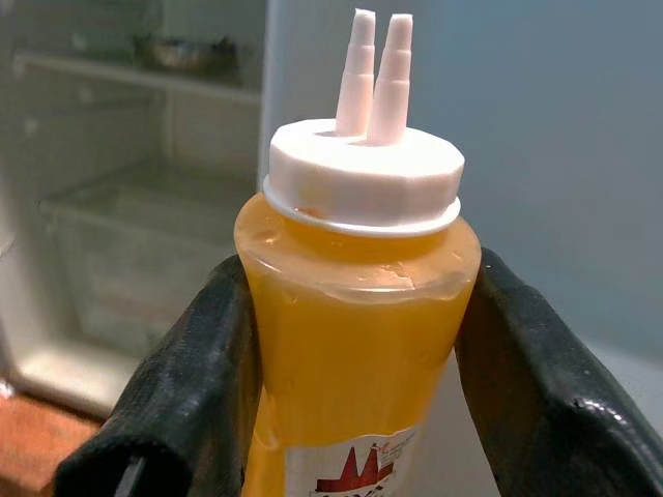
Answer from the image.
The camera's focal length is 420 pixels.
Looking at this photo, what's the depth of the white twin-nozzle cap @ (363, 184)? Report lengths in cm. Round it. 6
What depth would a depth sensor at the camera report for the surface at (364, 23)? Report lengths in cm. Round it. 6
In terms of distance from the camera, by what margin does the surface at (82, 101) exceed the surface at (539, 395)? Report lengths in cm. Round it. 49
